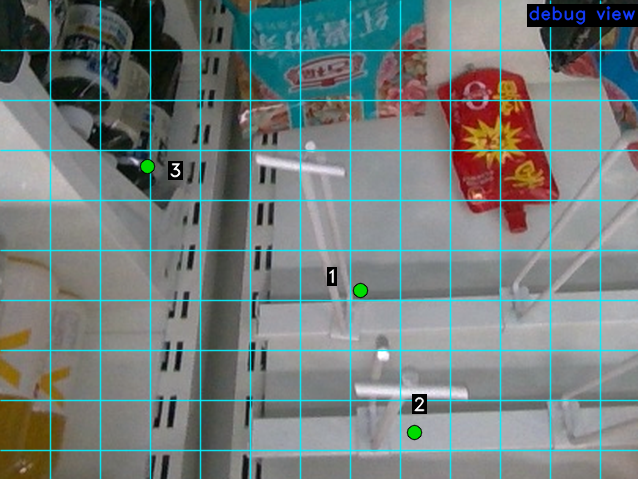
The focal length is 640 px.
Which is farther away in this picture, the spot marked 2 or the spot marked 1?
The spot marked 1 is further.

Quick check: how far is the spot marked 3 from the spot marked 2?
Close to 13.7 in.

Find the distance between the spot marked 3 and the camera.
The spot marked 3 sits about 24.5 in away.

